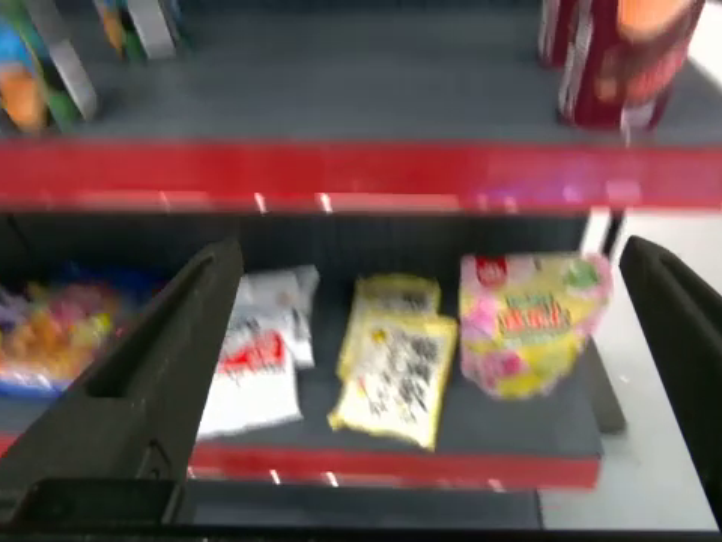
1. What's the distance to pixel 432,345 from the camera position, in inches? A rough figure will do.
I'd say 27 inches.
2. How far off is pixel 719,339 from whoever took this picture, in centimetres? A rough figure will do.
I'd say 9 centimetres.
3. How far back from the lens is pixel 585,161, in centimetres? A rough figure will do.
About 29 centimetres from the camera.
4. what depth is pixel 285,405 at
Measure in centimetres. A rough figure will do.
I'd say 65 centimetres.
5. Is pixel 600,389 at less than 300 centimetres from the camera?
yes
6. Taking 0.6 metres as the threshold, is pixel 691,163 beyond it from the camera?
no
